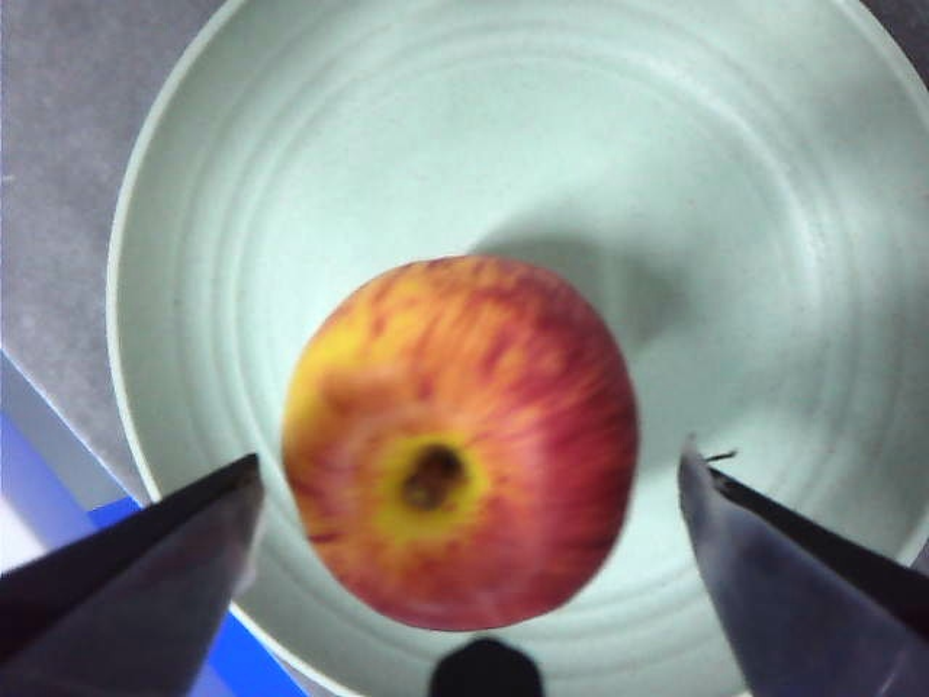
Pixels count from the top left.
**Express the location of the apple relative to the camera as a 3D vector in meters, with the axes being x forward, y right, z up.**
(0.110, -0.002, -0.017)

